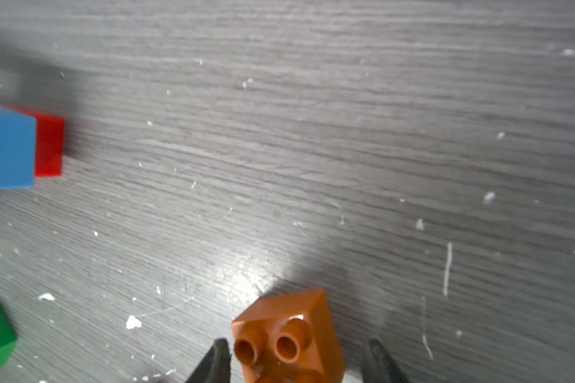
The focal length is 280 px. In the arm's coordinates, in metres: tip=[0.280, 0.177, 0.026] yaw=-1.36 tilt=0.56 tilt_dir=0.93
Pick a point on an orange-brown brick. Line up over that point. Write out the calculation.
Orange-brown brick: at (290, 364)
Going straight down, the gripper lands at: (304, 352)
Gap right in the image ~ -0.004 m
Gap up in the image ~ -0.002 m
Image right, in the arm's axes = (cos(yaw), sin(yaw)) = (cos(-1.36), sin(-1.36)) = (0.209, -0.978)
Image up, in the arm's axes = (-sin(yaw), cos(yaw)) = (0.978, 0.209)
Move = gap right * image right + gap up * image up = -0.004 * (0.209, -0.978) + (-0.002) * (0.978, 0.209) = (-0.003, 0.003) m
Target = tip + move = (0.280, 0.177) + (-0.003, 0.003) = (0.277, 0.180) m
Length of the move = sqrt((-0.003)**2 + 0.003**2) = 0.004 m
Lined up to begin with (within 0.02 m)? 0.004 < 0.02, so yes
